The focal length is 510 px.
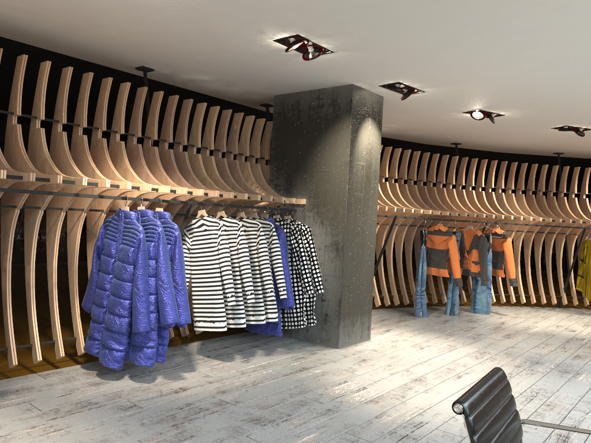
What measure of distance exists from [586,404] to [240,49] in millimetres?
4060

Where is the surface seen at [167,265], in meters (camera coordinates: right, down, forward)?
(-1.00, 0.41, 3.99)

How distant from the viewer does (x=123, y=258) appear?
3.96 m

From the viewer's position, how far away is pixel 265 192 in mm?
5822

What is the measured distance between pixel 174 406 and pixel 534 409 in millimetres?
2676

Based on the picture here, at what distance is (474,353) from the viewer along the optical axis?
5450 millimetres

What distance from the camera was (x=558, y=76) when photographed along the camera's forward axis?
15.4 ft

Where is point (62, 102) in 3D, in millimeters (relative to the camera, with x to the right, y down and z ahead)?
(-1972, -930, 4334)

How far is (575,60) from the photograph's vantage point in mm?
4246

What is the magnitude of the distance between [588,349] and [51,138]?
6130 millimetres

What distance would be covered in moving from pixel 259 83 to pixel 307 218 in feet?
5.14

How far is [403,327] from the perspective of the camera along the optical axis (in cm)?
658

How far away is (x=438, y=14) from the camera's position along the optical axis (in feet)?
11.3

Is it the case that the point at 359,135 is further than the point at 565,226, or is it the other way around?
the point at 565,226

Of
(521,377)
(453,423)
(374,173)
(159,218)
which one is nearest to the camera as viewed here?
(453,423)

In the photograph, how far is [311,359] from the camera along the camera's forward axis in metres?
4.89

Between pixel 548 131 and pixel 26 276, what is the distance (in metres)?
6.87

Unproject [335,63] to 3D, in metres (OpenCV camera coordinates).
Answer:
(0.36, -1.37, 4.67)

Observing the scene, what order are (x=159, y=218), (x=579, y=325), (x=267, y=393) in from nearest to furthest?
(x=267, y=393), (x=159, y=218), (x=579, y=325)

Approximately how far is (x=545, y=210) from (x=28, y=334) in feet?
26.6

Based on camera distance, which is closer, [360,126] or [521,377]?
[521,377]

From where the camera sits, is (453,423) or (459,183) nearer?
(453,423)

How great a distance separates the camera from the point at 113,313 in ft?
13.1
